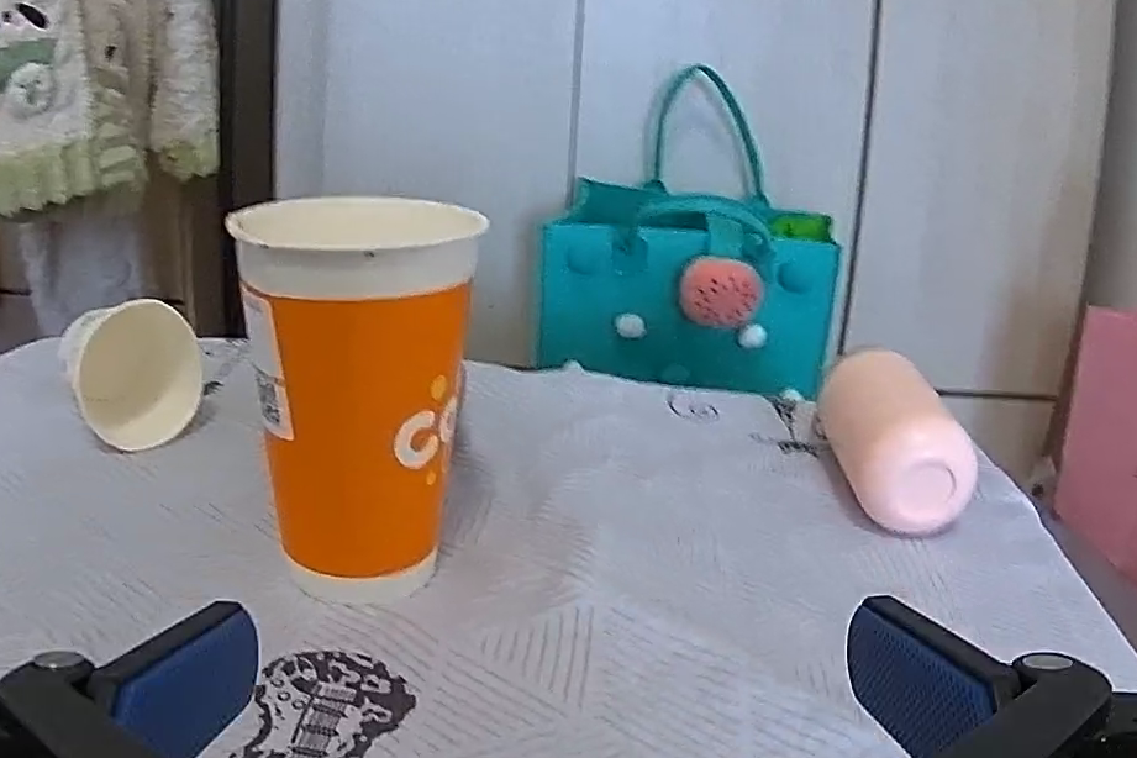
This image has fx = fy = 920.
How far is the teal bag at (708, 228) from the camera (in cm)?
91.3
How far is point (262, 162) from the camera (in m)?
1.20
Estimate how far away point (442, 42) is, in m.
0.96
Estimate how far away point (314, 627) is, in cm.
29.9
